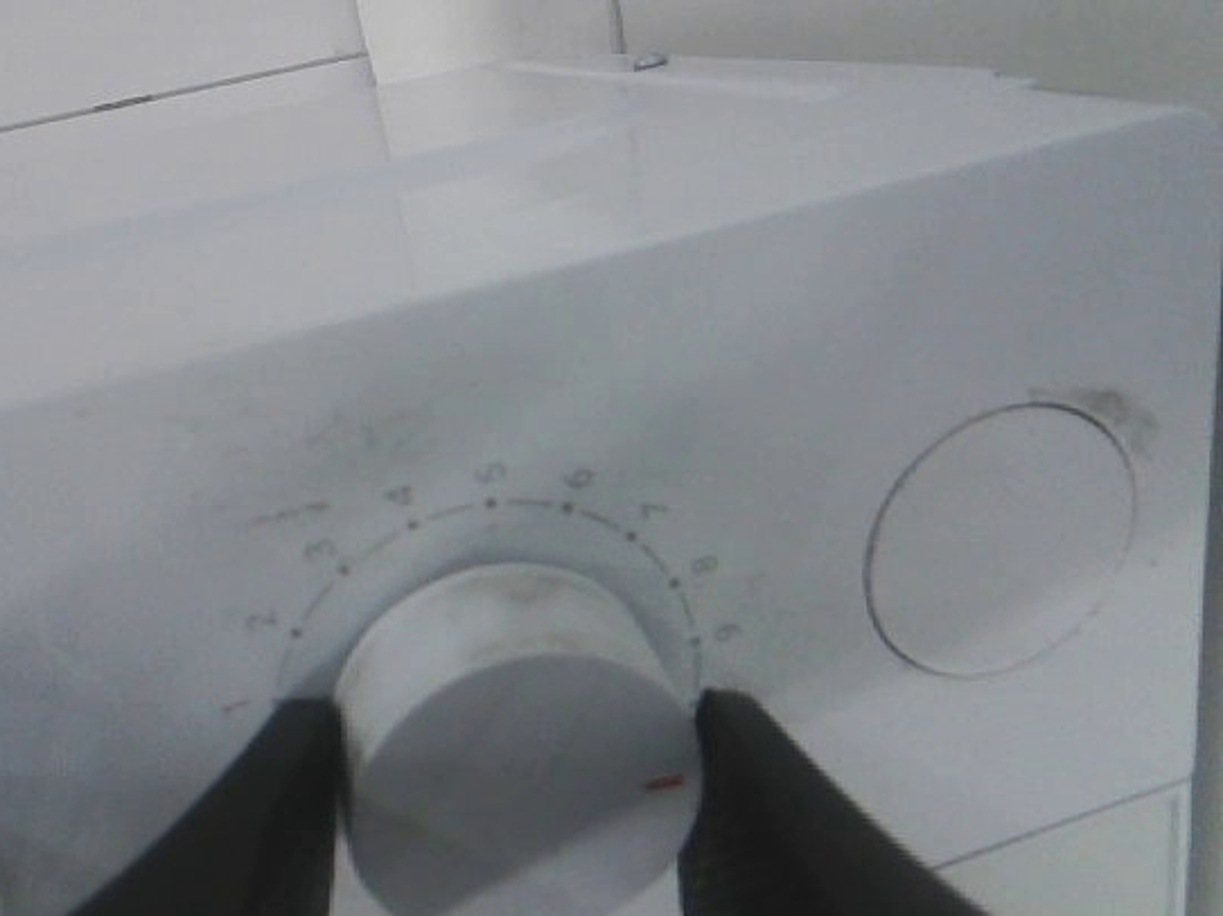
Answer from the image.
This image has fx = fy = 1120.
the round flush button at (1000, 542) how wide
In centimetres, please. It measures about 3.5 centimeters.
